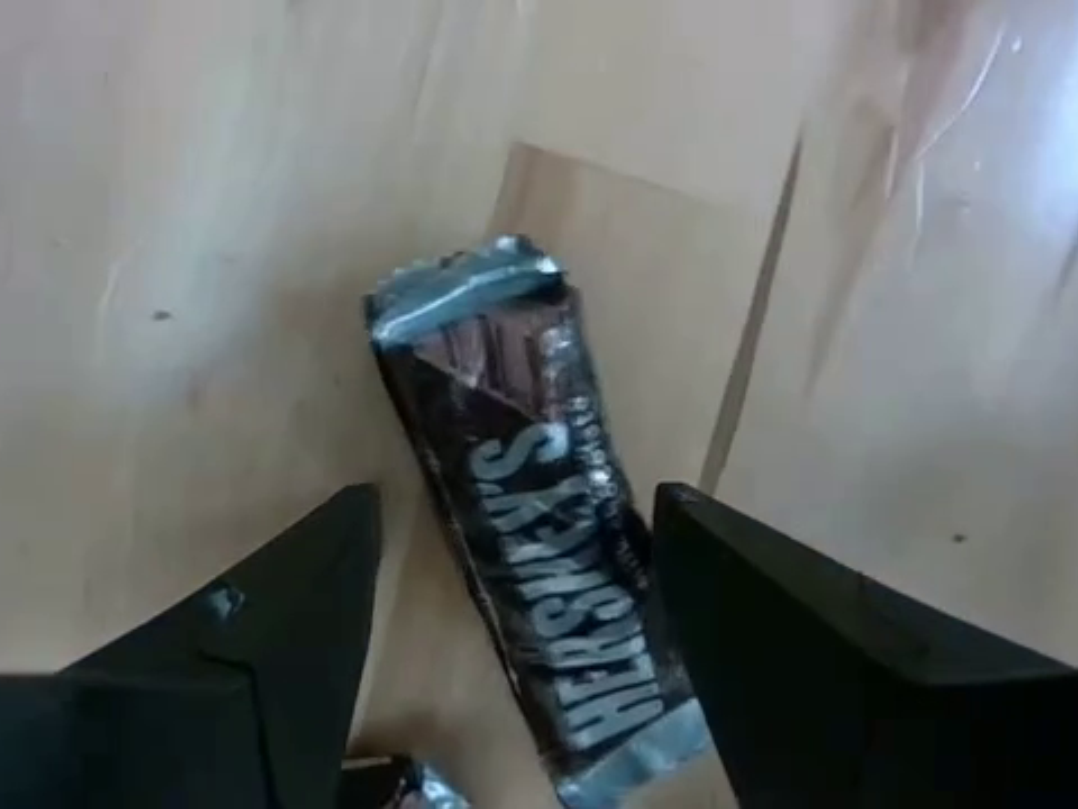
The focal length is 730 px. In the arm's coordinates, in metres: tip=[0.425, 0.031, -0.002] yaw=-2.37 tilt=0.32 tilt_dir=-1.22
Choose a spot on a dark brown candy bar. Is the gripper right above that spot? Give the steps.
Dark brown candy bar: at (535, 542)
Where the gripper would land: (532, 522)
Error right in the image ~ -0.001 m
Error up in the image ~ -0.001 m
Image right, in the arm's axes = (cos(yaw), sin(yaw)) = (cos(-2.37), sin(-2.37)) = (-0.717, -0.697)
Image up, in the arm's axes = (-sin(yaw), cos(yaw)) = (0.697, -0.717)
Move = error right * image right + error up * image up = -0.001 * (-0.717, -0.697) + (-0.001) * (0.697, -0.717) = (0.000, 0.001) m
New position = tip + move = (0.425, 0.031) + (0.000, 0.001) = (0.425, 0.032) m
Length of the move = sqrt(0.000**2 + 0.001**2) = 0.001 m
Lined up (within 0.02 m)? 0.001 < 0.02, so yes
